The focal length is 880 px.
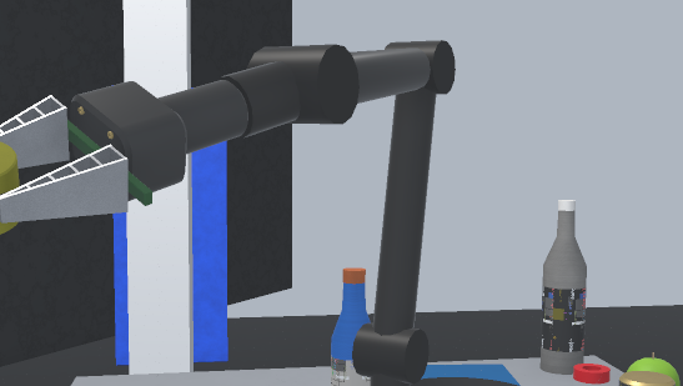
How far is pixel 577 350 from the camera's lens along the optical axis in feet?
4.931

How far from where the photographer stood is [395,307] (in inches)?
38.72

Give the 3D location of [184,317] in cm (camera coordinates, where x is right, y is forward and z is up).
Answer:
(-41.0, 233.7, -32.7)

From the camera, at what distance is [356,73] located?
711 mm

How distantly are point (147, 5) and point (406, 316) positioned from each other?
5.019 feet

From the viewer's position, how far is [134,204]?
230.2 centimetres

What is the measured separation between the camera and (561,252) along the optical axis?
1.502 m

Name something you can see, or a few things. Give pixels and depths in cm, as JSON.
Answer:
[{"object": "bottle", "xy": [563, 297], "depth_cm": 149.4}]

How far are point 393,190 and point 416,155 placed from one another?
0.155 ft

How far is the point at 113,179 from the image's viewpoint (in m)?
0.559

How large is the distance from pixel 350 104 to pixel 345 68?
2.9cm

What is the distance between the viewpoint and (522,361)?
1.591 meters

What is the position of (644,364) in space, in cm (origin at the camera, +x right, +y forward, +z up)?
(45.8, 129.8, -25.9)

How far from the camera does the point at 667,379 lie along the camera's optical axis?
3.380ft
